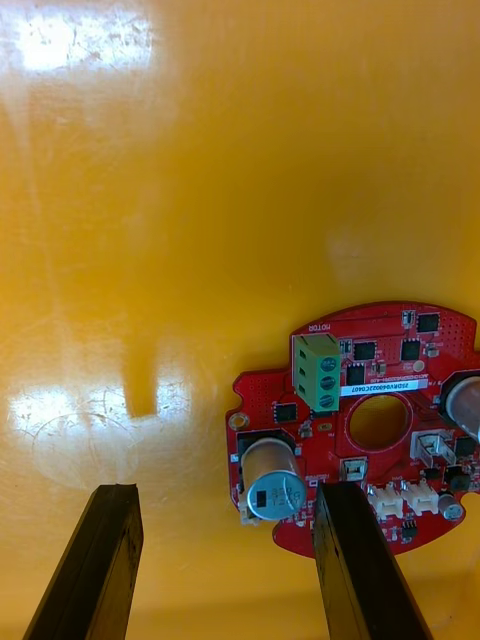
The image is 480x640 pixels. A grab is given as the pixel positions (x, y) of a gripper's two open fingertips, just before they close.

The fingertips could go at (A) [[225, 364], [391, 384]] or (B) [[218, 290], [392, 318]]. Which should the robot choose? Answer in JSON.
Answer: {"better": "A", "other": "slips"}

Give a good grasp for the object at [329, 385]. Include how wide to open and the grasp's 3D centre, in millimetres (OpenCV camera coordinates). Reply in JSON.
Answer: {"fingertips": [[256, 366], [368, 364]], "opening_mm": 31, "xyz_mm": [22, 15, 107]}

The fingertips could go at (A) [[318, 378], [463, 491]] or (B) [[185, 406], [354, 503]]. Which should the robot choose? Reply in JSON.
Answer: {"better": "B", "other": "misses"}

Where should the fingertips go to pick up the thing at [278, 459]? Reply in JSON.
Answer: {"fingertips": [[203, 480], [346, 441]]}

